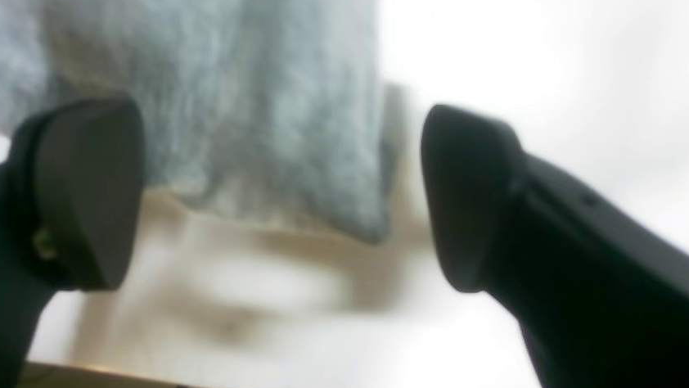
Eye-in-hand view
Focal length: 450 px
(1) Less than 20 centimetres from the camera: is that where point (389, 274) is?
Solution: Yep.
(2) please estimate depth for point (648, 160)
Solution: 15.6 centimetres.
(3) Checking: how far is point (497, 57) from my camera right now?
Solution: 14.3 centimetres.
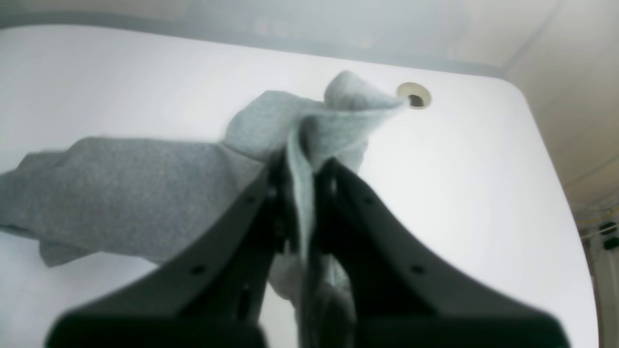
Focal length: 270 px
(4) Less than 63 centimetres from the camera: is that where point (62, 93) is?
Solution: Yep.
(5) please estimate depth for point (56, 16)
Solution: 51.7 centimetres.
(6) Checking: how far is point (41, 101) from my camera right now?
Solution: 41.8 centimetres.
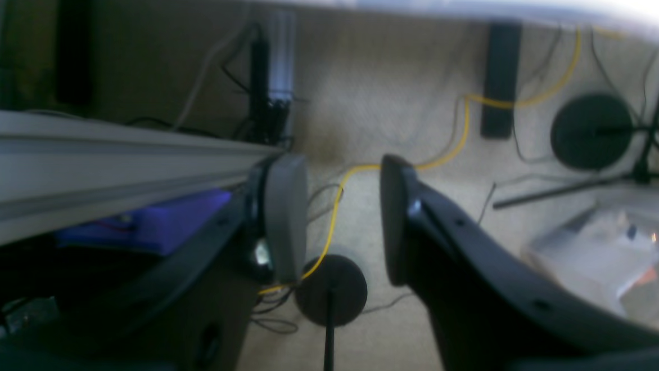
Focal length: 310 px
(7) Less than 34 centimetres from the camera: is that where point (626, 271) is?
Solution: Nope.
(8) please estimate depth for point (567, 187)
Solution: 89.3 centimetres.
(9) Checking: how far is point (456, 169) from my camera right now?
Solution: 89.3 centimetres.
